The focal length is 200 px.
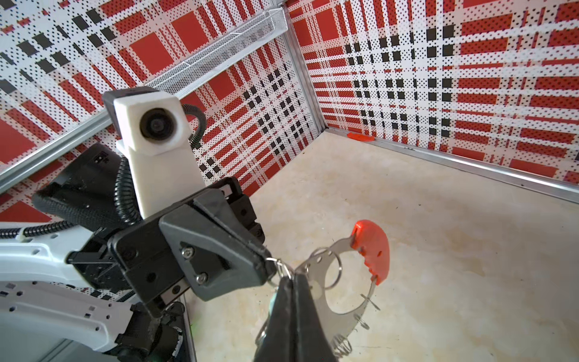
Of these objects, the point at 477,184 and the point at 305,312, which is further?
the point at 477,184

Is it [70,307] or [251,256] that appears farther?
[70,307]

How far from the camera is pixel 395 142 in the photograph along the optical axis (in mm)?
653

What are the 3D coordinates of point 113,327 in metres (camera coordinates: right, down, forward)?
(-0.312, 0.245, 0.352)

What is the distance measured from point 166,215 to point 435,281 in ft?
1.418

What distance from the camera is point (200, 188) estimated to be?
17.1 centimetres

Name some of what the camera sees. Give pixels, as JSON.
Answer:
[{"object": "keys", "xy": [273, 302]}]

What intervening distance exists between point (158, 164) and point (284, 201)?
0.532m

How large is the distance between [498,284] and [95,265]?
558mm

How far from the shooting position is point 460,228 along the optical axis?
0.400 metres

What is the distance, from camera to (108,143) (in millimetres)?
537

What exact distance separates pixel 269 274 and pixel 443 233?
438mm

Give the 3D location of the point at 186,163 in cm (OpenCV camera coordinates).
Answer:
(-8.2, -1.0, 15.6)

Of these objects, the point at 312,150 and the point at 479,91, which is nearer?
the point at 479,91

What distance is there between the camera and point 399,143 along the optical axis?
64.8 cm

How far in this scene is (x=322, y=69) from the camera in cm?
71.3

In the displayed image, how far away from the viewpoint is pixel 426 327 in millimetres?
325

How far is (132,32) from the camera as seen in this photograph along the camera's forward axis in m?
0.499
